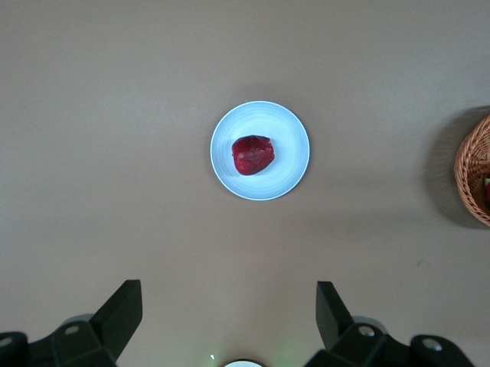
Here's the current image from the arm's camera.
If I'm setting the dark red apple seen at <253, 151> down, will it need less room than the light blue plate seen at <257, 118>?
yes
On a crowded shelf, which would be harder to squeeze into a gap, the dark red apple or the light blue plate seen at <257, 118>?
the light blue plate
